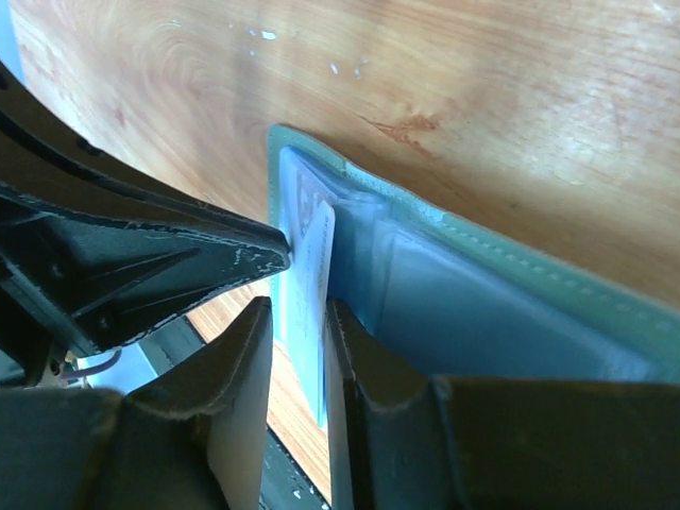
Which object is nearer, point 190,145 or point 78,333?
point 78,333

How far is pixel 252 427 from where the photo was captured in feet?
0.306

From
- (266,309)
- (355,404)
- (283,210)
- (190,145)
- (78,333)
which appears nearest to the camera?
(355,404)

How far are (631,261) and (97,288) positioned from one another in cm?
15.5

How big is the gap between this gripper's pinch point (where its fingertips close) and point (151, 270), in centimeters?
4.8

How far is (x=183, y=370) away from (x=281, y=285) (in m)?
0.118

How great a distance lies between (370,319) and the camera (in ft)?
0.450

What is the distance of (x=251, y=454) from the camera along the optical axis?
0.091m

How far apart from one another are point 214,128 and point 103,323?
0.108 meters

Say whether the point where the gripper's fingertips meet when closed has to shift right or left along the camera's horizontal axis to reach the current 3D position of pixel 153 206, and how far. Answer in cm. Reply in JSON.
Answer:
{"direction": "left", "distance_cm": 4.2}

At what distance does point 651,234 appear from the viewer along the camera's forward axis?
0.324 ft

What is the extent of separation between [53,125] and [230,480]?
0.426ft

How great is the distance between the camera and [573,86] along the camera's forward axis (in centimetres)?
10.1

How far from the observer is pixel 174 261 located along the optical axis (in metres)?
0.158

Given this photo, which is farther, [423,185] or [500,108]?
[423,185]

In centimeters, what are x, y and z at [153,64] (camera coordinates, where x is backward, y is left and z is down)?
(-25.0, 10.7, -10.9)

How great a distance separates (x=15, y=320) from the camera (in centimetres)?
14.1

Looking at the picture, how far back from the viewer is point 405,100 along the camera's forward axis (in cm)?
13.3

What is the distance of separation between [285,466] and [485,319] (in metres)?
0.204

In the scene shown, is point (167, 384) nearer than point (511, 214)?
Yes

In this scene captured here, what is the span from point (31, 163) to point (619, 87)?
0.148m

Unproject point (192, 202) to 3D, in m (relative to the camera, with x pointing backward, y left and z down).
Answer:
(-0.159, 0.053, -0.019)

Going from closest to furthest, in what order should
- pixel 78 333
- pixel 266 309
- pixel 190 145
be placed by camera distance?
pixel 266 309 < pixel 78 333 < pixel 190 145

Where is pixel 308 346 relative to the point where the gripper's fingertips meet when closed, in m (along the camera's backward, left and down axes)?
(-0.029, -0.008, 0.018)

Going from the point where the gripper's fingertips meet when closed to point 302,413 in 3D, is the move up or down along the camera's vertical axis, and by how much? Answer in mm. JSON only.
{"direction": "down", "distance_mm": 66}

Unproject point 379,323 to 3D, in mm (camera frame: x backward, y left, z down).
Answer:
(-135, -11, 20)

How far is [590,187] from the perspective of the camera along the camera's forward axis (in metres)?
0.105
